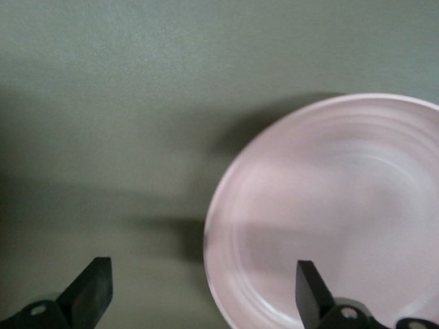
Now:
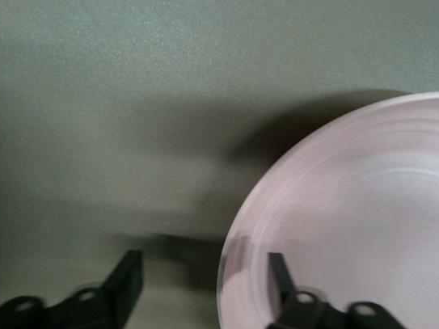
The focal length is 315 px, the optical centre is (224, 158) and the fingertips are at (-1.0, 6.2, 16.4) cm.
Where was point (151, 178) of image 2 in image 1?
[152, 166]
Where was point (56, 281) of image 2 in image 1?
[78, 253]
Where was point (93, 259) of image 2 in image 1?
[106, 235]
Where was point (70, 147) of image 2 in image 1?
[89, 142]
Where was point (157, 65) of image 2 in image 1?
[155, 78]
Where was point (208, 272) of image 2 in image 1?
[196, 245]
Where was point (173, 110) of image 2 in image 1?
[168, 112]
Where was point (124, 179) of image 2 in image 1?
[130, 167]
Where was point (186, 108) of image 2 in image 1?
[178, 110]
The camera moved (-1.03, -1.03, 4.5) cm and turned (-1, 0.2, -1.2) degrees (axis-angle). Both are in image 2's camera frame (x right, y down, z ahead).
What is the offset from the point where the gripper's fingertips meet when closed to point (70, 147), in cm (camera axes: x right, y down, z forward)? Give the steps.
In image 1: (89, 142)
Lens distortion: small
Without the rotation = (89, 142) rotated by (1, -0.2, 1.2) degrees = (88, 134)
Parallax in x = 88 - 70 = 18 px
Pixels from centre = 88 - 224 = -136 px
Depth = (focal length · move right - pixels from centre · move ahead) / parallax = (315 · (-1.03) - (-136) · 4.5) / 18 = (-324.45 - (-612)) / 18 = 287.55 / 18 = 16.0 cm
Right of the camera = (x - centre x) · depth / focal length = (70 - 224) · 16.0 / 315 = -7.8 cm
Down from the camera = (y - centre y) · depth / focal length = (147 - 158) · 16.0 / 315 = -0.6 cm
From the fingertips = (right, down, depth) - fingertips = (-7.8, -0.6, 16.0) - (-1.0, 6.2, 16.4) = (-6.8, -6.8, -0.4) cm
If I closed now, would that point be between the fingertips? no
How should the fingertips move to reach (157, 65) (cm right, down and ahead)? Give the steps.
In image 1: (155, 78)
Lens distortion: small
Without the rotation = (155, 78) rotated by (1, -0.2, 1.2) degrees = (155, 71)
Parallax in y = 71 - 65 = 6 px, too small to triangulate
Depth by eye ≈ 14.7 cm
Right of the camera = (x - centre x) · depth / focal length = (157 - 224) · 14.7 / 315 = -3.1 cm
Down from the camera = (y - centre y) · depth / focal length = (65 - 158) · 14.7 / 315 = -4.3 cm
From the fingertips = (right, down, depth) - fingertips = (-3.1, -4.3, 14.7) - (-1.0, 6.2, 16.4) = (-2.1, -10.5, -1.7) cm
If I closed now, would that point be between the fingertips? no
